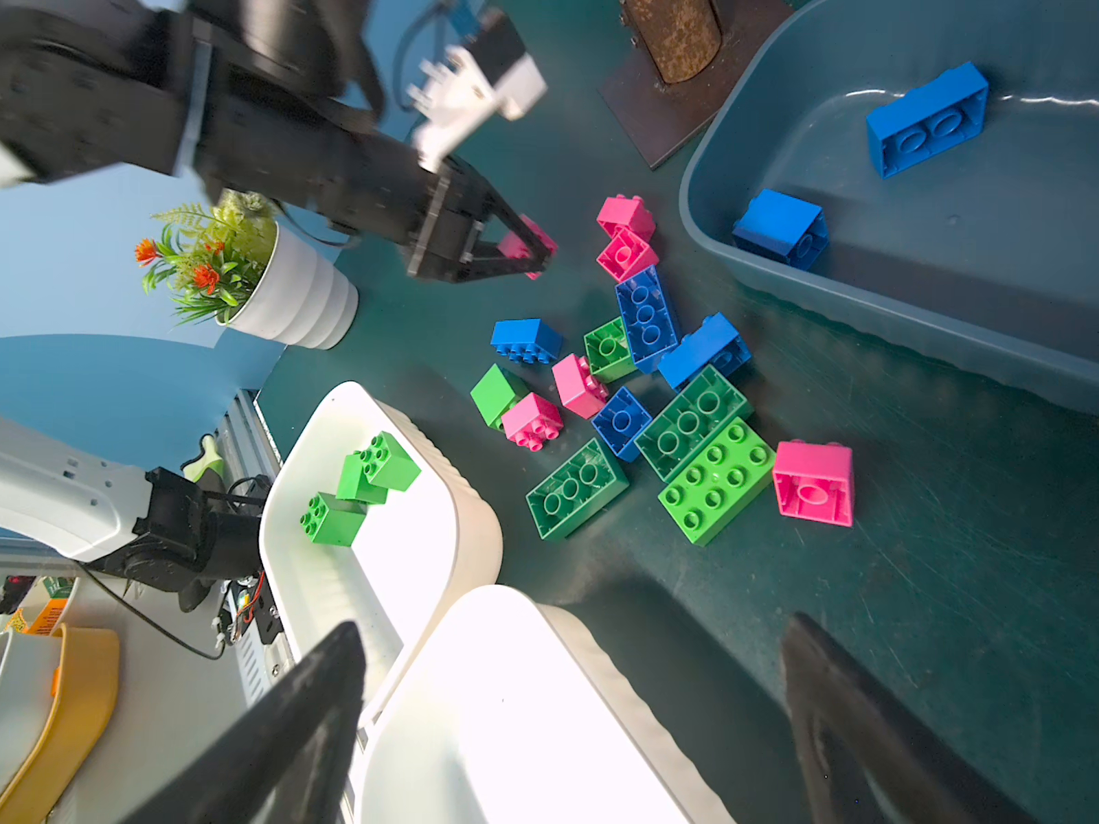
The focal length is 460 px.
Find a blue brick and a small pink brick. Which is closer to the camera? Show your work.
Blue brick: at (922, 124), depth ≈ 24.8 cm
Small pink brick: at (812, 467), depth ≈ 21.6 cm
Comparison: 21.6 < 24.8
Answer: small pink brick
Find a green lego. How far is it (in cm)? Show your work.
Location: (588, 482)
Edges: (535, 523), (615, 458)
Size in the image = sqrt((615 - 535)^2 + (523 - 458)^2) = 103 px
Actual size ≈ 7.0 cm
Distance = focal length * actual size / size in the image = 460 * 7.0 / 103 = 31.3 cm
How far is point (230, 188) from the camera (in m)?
0.247
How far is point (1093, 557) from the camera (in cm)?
18.0
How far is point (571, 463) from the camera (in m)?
0.308
